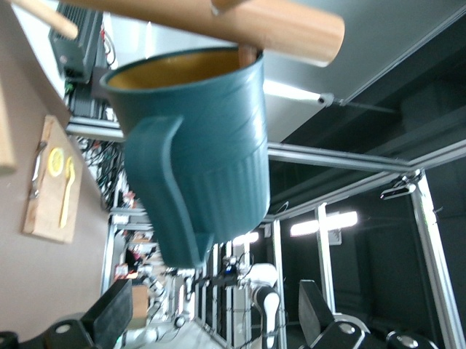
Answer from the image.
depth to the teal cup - 12 cm.
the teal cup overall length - 11 cm.
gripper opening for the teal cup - 7 cm.
